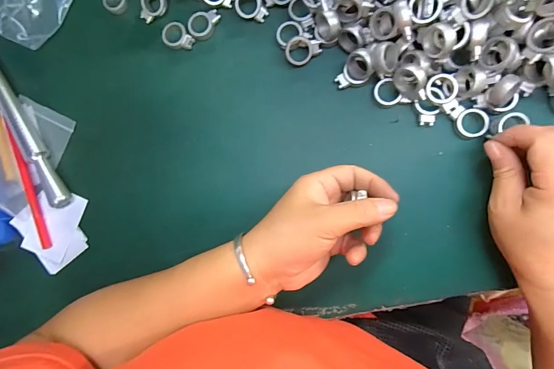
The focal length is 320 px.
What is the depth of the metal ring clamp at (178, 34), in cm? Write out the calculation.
Edge pixels: (161, 40), (195, 40)
True size ~ 3.5 cm
Apparent size = 195 - 161 = 34 px
Depth = focal length * true size / apparent size = 320 * 3.5 / 34 = 32.9 cm
